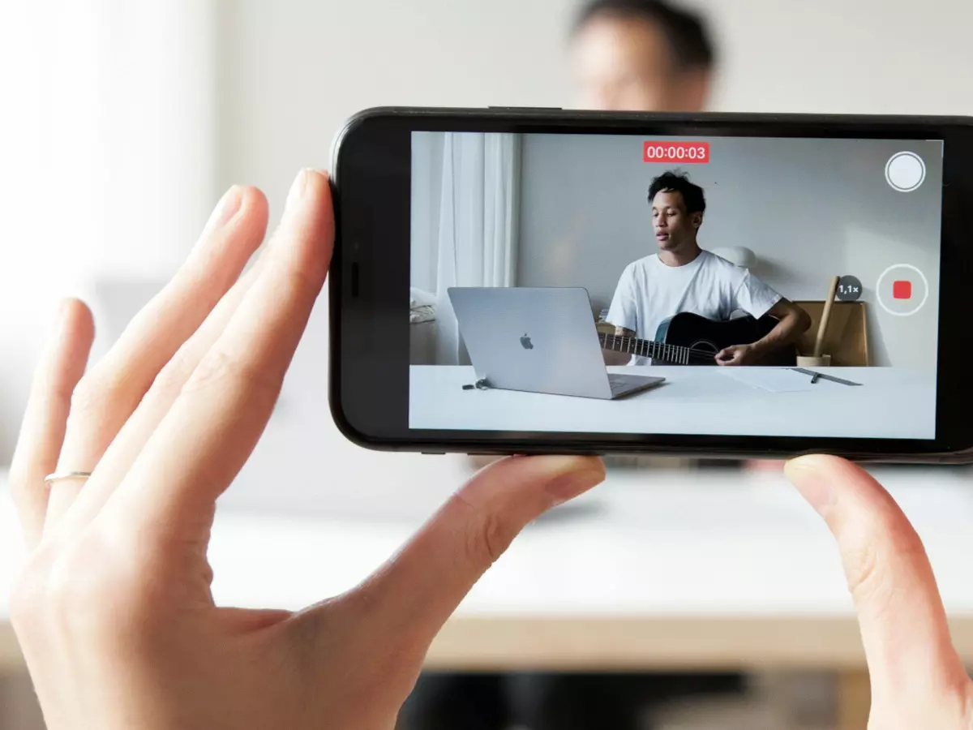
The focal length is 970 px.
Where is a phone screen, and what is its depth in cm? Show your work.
Pixel: (673, 283)
Edge pixels: (413, 279), (938, 287)
Size in pixels = √((938 - 413)² + (287 - 279)²) = 525 px
Real size ≈ 11.2 cm
Distance = focal length · real size / size in pixels = 970 · 11.2 / 525 = 20.7 cm
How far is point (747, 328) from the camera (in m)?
0.207
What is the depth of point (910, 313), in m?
0.205
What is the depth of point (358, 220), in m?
0.204
